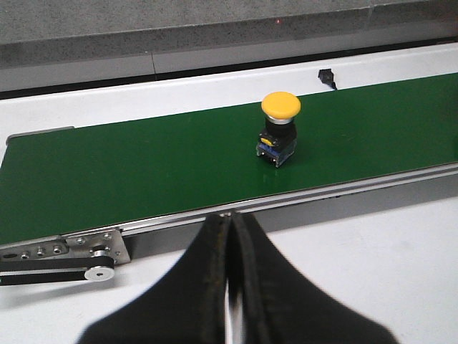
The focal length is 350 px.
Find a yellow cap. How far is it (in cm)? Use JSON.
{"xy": [280, 105], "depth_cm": 32.6}
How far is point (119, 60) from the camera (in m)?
0.577
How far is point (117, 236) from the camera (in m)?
0.344
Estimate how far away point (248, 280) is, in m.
0.078
